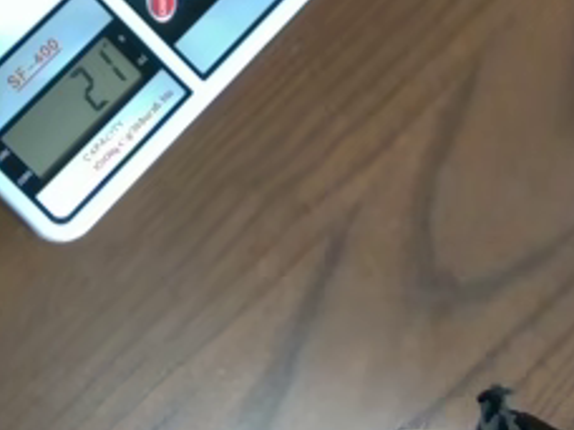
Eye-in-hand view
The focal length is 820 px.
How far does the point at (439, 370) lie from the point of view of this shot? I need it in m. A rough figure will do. Its depth is about 0.32 metres.
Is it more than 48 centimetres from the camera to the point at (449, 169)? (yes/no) No
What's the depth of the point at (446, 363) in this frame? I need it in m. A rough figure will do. Maybe 0.32 metres.
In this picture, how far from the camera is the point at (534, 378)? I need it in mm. Around 333 millimetres.
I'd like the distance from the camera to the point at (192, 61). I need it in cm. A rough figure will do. I'd say 29 centimetres.
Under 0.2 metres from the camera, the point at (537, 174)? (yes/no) No
